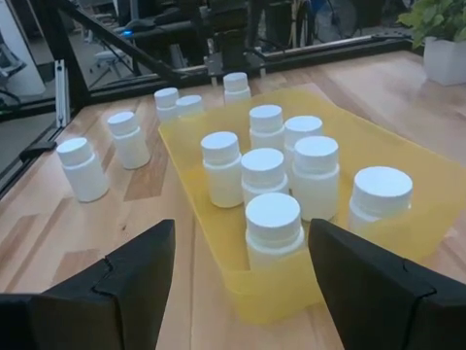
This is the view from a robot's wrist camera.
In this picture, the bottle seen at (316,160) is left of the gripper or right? right
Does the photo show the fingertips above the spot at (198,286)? yes
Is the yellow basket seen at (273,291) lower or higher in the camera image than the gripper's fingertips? lower
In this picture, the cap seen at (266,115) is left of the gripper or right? right
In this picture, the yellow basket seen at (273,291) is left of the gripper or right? right
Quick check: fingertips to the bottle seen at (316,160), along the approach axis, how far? 14.7 centimeters
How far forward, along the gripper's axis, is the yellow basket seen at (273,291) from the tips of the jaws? 6.3 centimeters
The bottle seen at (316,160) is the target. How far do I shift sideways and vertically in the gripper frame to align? right 7.2 centimeters; down 2.2 centimeters
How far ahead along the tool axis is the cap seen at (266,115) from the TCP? 23.6 centimeters
